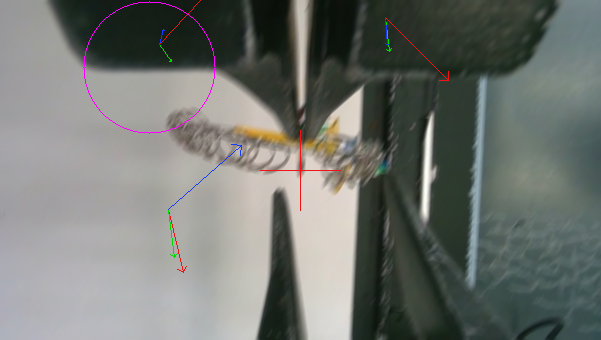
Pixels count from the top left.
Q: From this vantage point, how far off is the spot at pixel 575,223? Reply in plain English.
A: Depth: 41.9 cm.
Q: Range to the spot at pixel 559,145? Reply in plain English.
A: Looks like 41.7 cm.
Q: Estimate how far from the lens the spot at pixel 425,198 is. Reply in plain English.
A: That's 42.5 cm.
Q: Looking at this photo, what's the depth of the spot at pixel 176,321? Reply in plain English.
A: Its depth is about 44.8 cm.
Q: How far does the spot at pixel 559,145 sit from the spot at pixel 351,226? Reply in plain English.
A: approx 30.7 cm
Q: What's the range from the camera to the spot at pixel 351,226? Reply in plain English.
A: 43.4 cm.
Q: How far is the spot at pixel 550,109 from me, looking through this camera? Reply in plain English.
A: It's 41.6 cm away.
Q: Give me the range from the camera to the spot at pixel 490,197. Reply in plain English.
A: Its depth is about 42.2 cm.
